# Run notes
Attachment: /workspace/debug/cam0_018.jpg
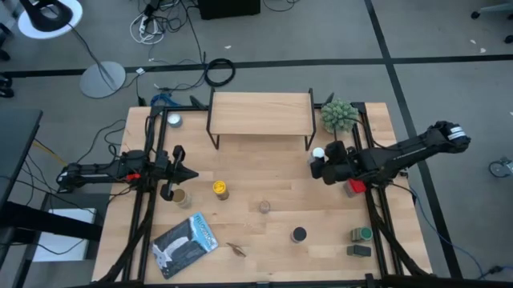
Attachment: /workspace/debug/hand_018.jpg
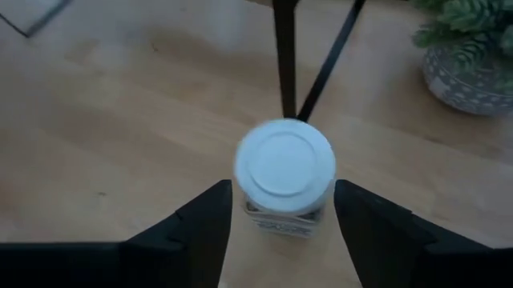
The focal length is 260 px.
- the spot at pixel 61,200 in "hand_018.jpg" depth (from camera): 0.24 metres
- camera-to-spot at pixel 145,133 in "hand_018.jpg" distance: 0.26 metres
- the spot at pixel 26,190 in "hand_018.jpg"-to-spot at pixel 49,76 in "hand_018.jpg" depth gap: 0.06 metres
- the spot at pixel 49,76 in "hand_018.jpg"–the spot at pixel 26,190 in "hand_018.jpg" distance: 0.15 metres
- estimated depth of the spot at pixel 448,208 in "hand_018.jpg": 0.20 metres
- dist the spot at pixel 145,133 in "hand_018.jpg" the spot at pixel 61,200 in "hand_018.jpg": 0.10 metres
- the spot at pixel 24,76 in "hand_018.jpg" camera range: 0.32 metres
